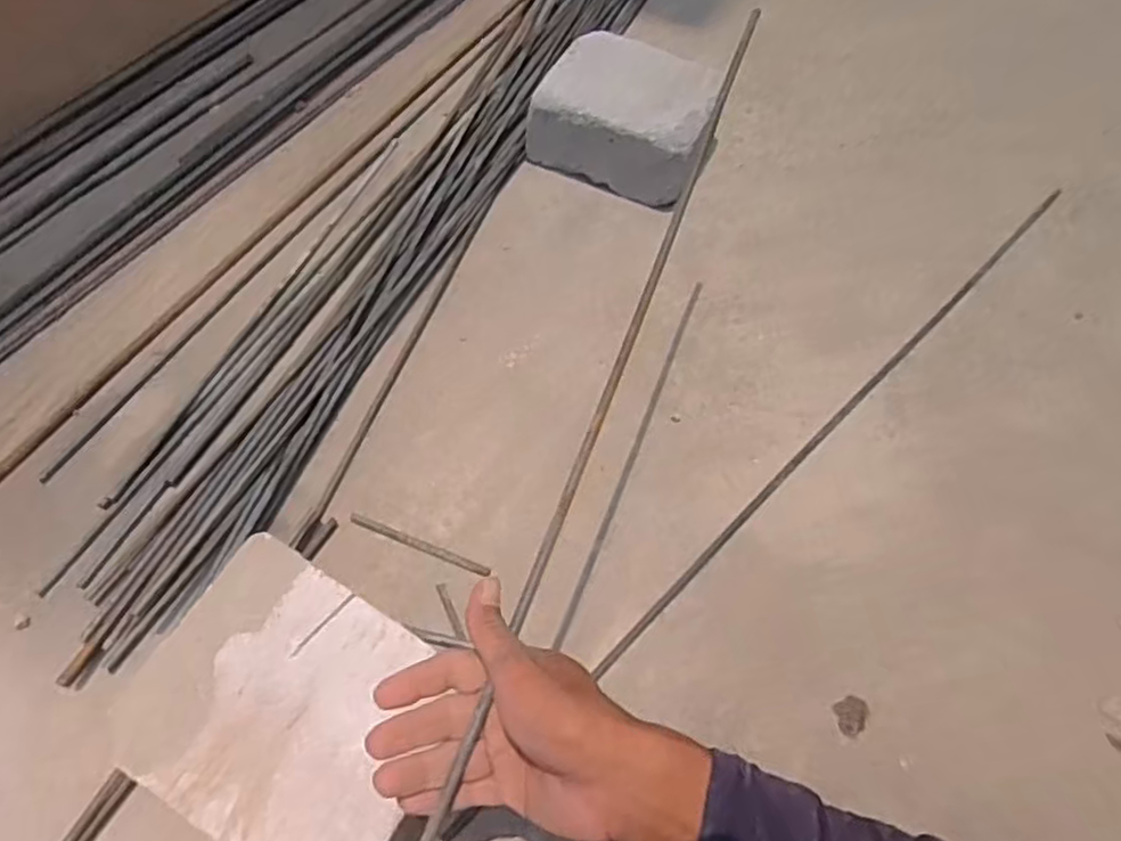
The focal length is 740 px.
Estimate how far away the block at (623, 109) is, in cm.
90.5
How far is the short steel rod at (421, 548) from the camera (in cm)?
63.8
